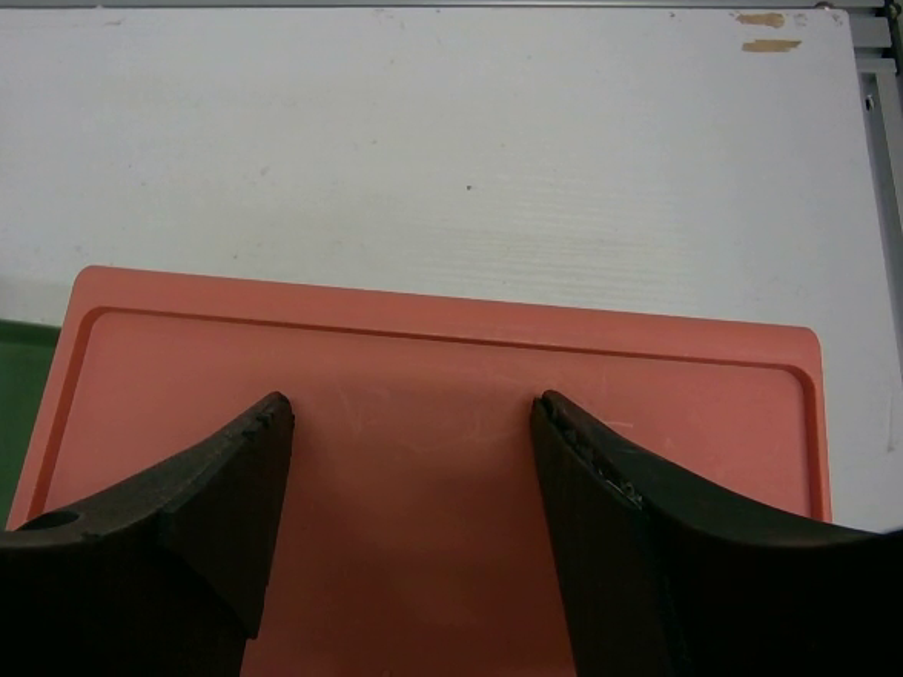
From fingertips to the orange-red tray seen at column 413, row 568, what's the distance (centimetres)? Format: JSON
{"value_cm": 3.9}
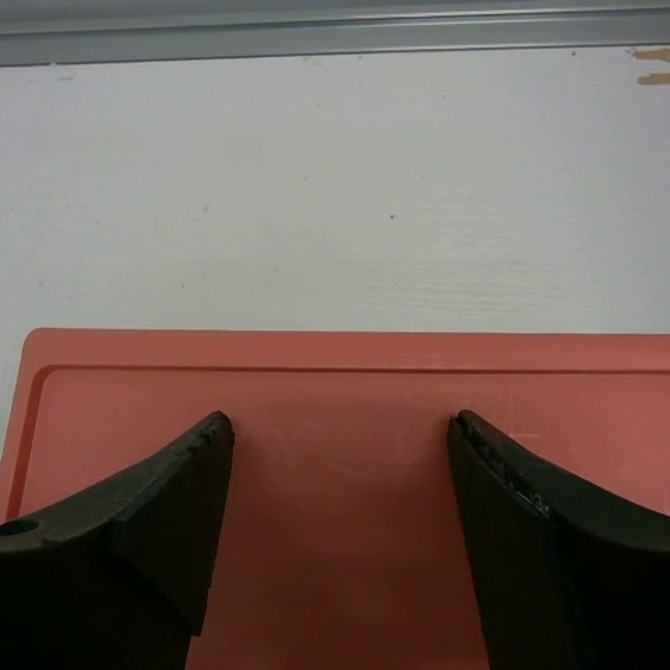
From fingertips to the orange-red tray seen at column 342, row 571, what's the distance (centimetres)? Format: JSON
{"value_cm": 3.8}
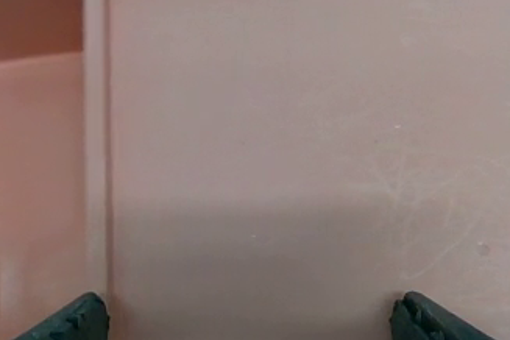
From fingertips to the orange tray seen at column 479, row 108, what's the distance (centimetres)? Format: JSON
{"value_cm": 7.5}
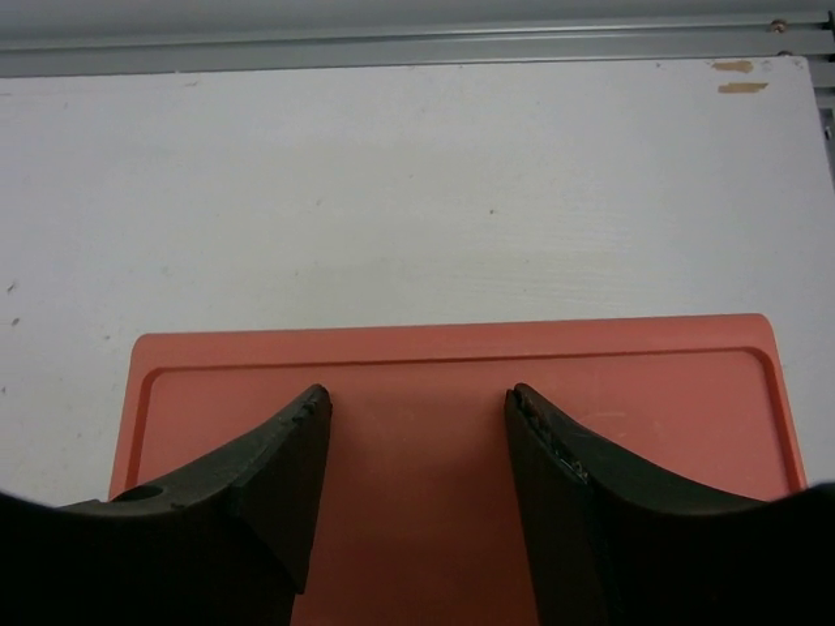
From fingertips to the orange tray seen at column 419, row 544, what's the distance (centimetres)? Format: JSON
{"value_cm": 4.0}
